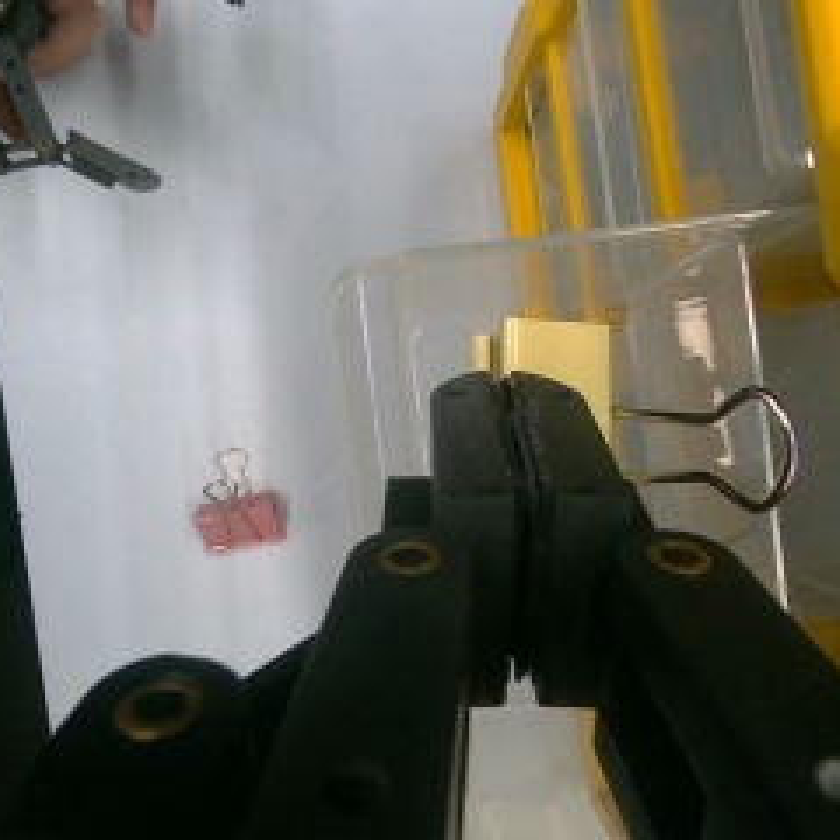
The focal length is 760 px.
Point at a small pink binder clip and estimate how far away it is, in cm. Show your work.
Pixel: (236, 519)
Opposite edges: (226, 453), (244, 546)
Size in pixels = sqrt((244 - 226)**2 + (546 - 453)**2) = 95 px
Physical size ~ 5.3 cm
Distance = focal length * physical size / size in pixels = 760 * 5.3 / 95 = 42.4 cm
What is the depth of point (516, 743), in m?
0.427
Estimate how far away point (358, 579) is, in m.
0.073
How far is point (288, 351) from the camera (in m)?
0.426
